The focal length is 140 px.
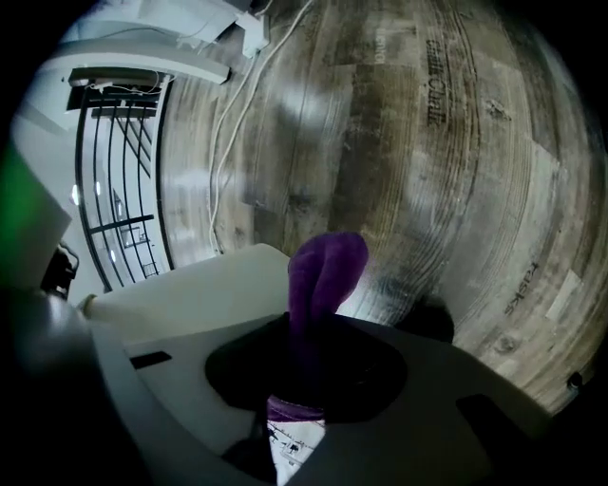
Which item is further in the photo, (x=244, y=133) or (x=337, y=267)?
(x=244, y=133)

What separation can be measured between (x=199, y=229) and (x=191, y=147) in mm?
396

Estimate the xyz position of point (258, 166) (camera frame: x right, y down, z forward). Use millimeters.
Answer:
(-112, -180, 301)

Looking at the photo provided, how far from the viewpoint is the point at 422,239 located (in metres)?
0.18

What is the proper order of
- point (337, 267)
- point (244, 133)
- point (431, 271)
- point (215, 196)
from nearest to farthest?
1. point (337, 267)
2. point (431, 271)
3. point (244, 133)
4. point (215, 196)

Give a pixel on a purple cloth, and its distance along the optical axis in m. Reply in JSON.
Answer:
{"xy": [323, 275], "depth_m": 0.110}

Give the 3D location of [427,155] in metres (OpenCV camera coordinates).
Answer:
(0.162, -0.121, 0.143)

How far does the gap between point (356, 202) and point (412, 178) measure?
0.293ft

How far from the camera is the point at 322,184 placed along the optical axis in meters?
0.24

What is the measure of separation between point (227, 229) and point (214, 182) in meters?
0.17

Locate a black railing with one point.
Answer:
(123,190)

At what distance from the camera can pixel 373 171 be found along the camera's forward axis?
0.19 meters

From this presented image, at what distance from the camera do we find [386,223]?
201 mm

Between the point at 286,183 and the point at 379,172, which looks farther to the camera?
the point at 286,183

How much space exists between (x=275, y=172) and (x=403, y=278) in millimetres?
311

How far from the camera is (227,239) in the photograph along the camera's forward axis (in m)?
0.46

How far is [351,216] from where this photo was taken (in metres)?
0.23

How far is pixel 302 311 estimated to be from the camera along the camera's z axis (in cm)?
10.2

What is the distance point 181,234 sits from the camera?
0.83m
